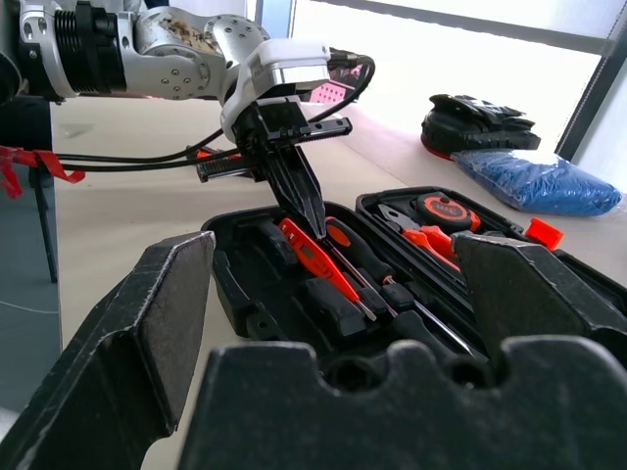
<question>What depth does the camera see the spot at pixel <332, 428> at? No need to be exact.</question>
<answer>Somewhere near 4 centimetres.</answer>
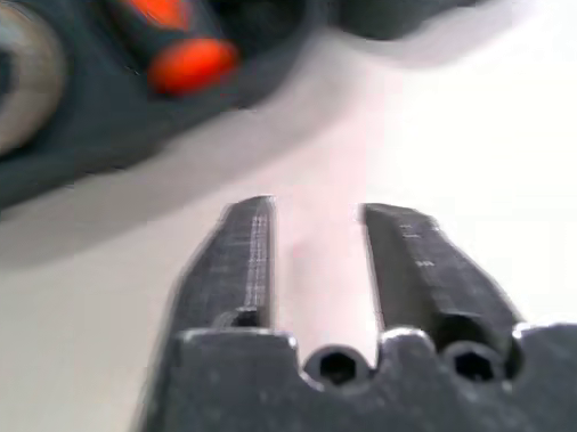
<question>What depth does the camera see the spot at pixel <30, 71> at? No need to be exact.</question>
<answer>Somewhere near 12 centimetres.</answer>
